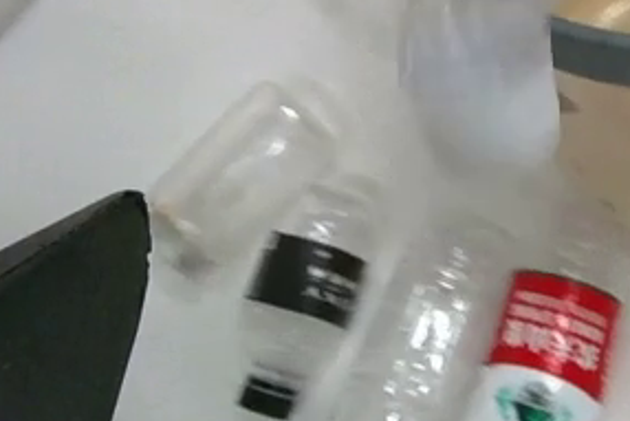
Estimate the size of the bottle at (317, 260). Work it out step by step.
True size ≈ 16.3 cm
Edges: (256, 413), (352, 174)
Size in pixels = √((352 − 256)² + (413 − 174)²) = 258 px
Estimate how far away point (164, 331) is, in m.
0.568
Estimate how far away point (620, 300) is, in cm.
49.2
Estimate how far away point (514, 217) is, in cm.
53.7
